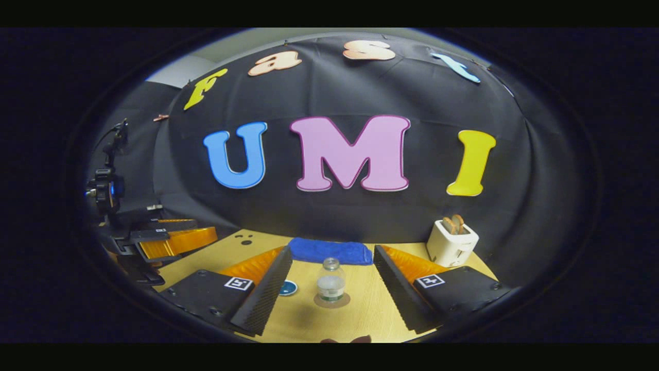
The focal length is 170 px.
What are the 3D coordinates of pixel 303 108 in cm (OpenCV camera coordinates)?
(-9.9, -33.5, 52.8)

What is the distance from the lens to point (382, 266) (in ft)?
0.384

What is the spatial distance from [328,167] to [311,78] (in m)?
0.396

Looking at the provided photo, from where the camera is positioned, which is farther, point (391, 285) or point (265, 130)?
point (265, 130)

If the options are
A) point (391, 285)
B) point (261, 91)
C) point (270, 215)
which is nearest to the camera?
point (391, 285)

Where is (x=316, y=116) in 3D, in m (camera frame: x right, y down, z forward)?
(-0.050, -0.292, 0.526)

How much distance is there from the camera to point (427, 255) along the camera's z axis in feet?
1.881

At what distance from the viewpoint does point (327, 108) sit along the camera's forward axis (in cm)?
51.1

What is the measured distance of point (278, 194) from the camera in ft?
2.152

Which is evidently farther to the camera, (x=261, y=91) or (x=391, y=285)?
(x=261, y=91)

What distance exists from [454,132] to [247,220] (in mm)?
994

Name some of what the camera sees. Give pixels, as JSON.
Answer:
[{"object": "coaster", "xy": [331, 300]}]

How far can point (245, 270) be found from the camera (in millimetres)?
93

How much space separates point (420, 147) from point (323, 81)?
17.53 inches

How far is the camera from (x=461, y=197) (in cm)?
53.4

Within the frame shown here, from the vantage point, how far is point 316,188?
0.615 m

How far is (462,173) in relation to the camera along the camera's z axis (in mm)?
502

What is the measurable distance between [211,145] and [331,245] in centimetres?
72.5
